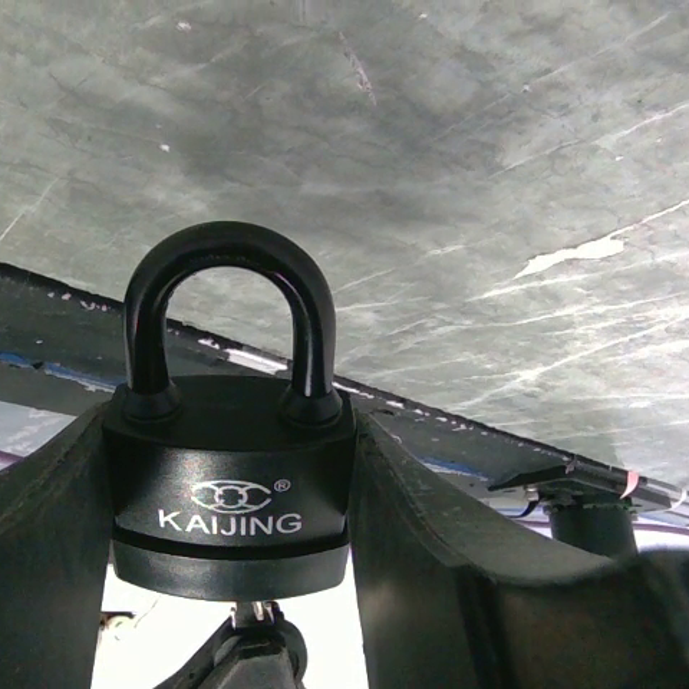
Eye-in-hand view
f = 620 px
If this picture were projected onto a translucent screen, which side would the shackle near (213,244) be on for someone watching from behind it: left or right? right
If the photo were read like a map with north at the top, which of the shackle near (213,244) or the black steel padlock near (228,445) would be further south? the black steel padlock
